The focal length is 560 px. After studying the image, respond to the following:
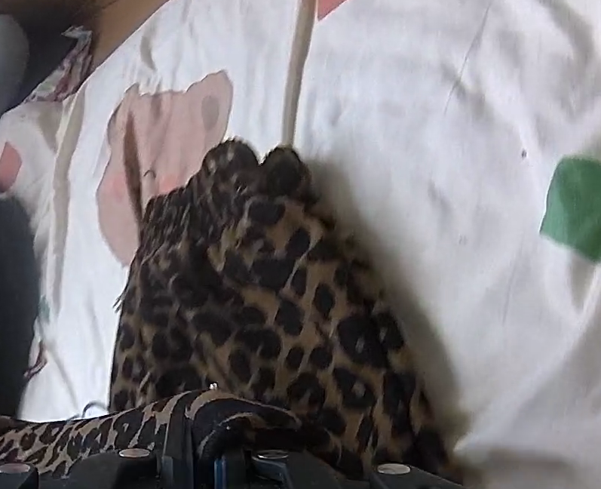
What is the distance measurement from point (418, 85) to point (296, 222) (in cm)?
9.4

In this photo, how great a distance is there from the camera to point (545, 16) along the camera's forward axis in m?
0.23

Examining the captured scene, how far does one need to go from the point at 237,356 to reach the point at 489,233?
13.5 centimetres

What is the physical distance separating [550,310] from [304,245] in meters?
0.12

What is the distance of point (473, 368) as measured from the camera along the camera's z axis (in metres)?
0.22

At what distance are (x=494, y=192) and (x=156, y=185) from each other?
0.28 m

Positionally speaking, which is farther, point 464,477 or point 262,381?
point 262,381

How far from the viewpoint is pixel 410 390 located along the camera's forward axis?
221 millimetres

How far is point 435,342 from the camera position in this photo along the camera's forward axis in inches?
9.30

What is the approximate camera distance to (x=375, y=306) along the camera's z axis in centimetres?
24.1

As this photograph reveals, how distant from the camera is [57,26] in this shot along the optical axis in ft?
2.44

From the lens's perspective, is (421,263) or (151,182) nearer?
(421,263)

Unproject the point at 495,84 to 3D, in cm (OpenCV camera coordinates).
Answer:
(9.1, -7.4, 24.2)

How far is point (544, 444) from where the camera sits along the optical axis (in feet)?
0.61

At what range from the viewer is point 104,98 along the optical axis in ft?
1.84

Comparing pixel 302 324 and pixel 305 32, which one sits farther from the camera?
pixel 305 32

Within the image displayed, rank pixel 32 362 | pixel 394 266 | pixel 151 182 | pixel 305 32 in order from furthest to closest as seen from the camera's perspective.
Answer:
pixel 32 362, pixel 151 182, pixel 305 32, pixel 394 266

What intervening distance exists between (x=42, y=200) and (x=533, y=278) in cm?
57.3

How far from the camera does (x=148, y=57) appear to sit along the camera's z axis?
0.50 metres

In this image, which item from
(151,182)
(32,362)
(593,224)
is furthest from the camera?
(32,362)

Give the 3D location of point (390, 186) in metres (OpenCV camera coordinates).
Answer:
(0.045, -0.029, 0.277)

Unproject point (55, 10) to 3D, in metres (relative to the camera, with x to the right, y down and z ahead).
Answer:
(-0.346, -0.356, 0.729)

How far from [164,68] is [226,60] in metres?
0.10
